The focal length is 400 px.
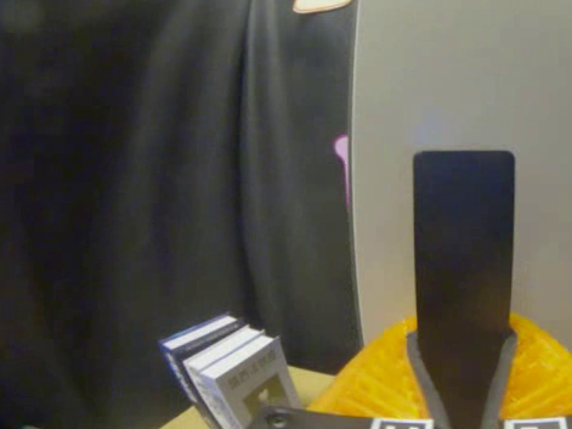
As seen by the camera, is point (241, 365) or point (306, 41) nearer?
point (241, 365)

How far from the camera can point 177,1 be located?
694 mm

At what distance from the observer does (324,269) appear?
2.750ft

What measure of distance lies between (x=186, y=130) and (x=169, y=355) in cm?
49.6

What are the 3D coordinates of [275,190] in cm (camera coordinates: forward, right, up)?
(85.2, -2.4, 5.7)

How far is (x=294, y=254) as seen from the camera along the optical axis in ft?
2.813

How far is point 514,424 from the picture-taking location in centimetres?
6.5

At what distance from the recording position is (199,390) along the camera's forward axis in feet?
1.588

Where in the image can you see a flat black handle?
(462, 244)

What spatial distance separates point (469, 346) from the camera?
0.109m

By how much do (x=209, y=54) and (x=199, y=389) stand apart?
27.51 inches

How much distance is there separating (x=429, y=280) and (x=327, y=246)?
0.719 meters

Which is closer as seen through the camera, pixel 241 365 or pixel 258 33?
pixel 241 365

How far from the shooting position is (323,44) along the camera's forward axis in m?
0.781

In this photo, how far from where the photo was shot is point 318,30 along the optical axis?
0.781 meters

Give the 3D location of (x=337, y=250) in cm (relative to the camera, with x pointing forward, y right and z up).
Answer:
(82.3, 10.2, -8.5)

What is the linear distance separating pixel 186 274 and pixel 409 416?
776mm
